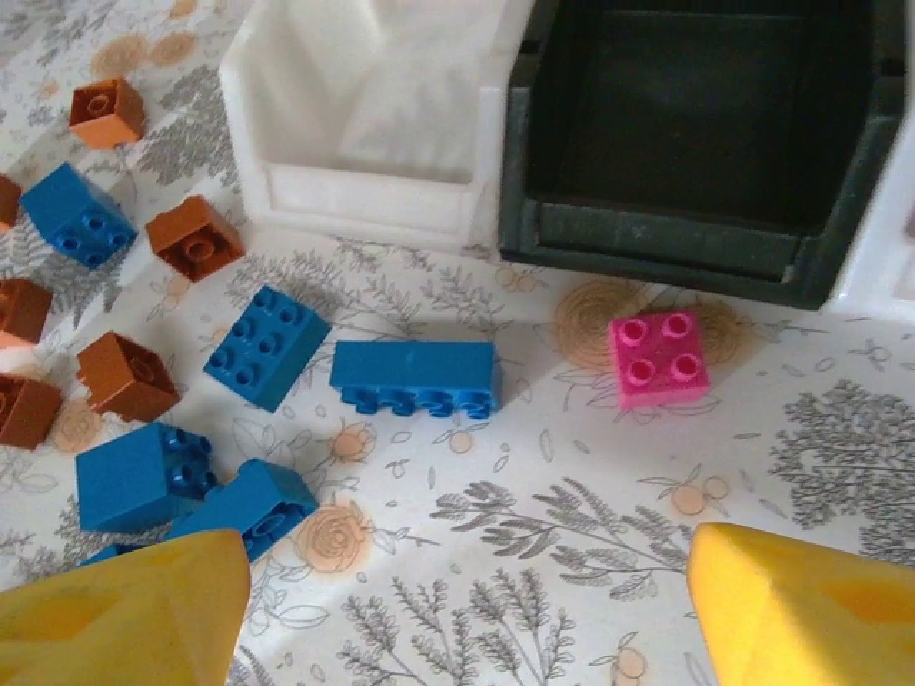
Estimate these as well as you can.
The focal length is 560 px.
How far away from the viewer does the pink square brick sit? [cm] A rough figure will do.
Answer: Approx. 21 cm
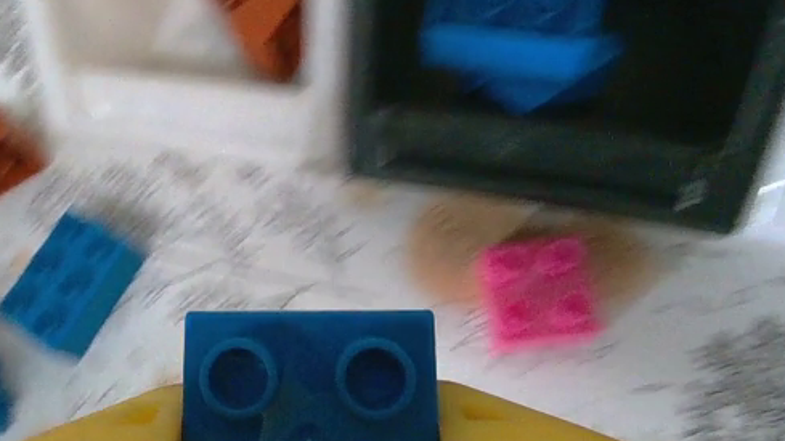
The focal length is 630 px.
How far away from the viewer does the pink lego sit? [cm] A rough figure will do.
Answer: Approx. 19 cm
